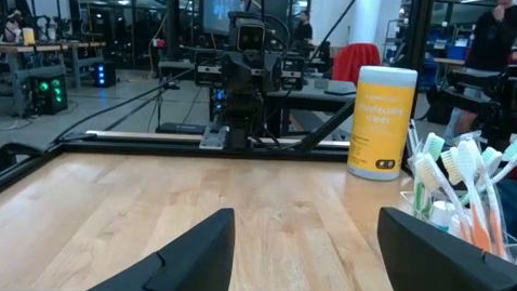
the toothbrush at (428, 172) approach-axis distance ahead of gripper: 19.5 centimeters.
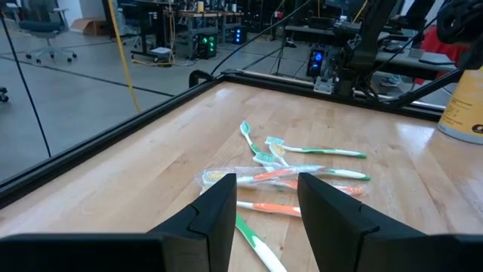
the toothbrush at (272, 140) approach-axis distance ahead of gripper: 31.0 centimeters.
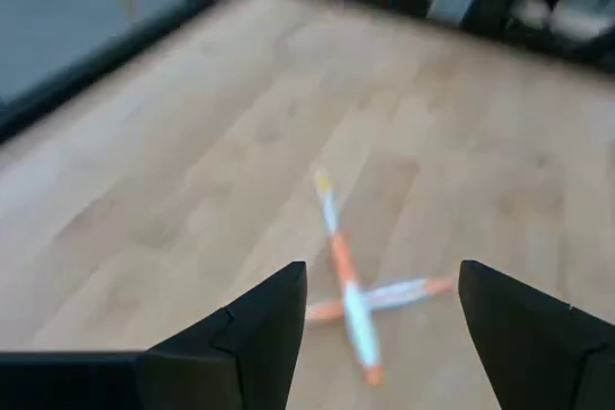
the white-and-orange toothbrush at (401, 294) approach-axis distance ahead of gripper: 14.1 centimeters.
